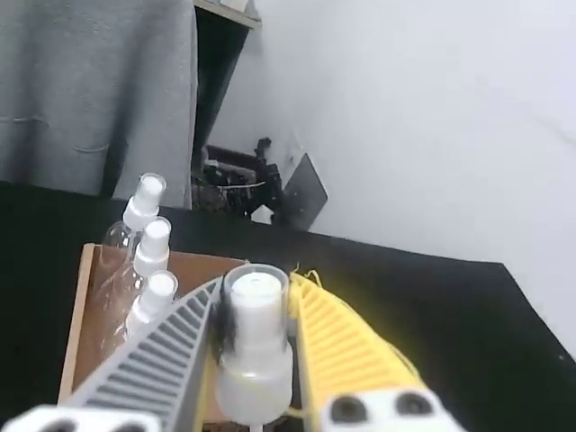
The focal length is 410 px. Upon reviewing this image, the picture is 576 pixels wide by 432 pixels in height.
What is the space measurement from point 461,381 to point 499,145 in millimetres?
496

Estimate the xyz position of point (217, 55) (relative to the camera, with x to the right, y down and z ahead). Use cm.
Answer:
(-29.9, -75.9, 201.0)

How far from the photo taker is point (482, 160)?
82.1 centimetres

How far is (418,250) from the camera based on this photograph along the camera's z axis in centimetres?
95.1

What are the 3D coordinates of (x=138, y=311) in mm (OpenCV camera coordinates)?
(-83, 60, 242)

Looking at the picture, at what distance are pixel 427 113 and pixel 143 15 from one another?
66.8 centimetres

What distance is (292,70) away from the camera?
1570mm

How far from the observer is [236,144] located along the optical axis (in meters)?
2.037

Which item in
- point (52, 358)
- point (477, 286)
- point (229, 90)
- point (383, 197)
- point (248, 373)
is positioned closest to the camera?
point (248, 373)

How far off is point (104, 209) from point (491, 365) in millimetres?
514

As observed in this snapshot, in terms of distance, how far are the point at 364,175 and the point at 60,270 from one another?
35.92 inches

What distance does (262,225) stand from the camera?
21.83 inches

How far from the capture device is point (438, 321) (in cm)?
55.1

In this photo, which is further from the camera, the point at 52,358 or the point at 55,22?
the point at 55,22

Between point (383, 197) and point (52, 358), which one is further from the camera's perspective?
point (383, 197)

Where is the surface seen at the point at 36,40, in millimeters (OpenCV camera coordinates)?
(-306, -214, 518)

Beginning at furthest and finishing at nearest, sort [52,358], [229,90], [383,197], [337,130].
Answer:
[229,90] > [337,130] > [383,197] > [52,358]

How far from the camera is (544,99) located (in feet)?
2.371

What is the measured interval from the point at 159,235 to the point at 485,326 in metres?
0.513

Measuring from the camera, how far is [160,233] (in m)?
0.263

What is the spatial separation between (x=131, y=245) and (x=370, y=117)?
96.8cm

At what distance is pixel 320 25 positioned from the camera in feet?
4.642
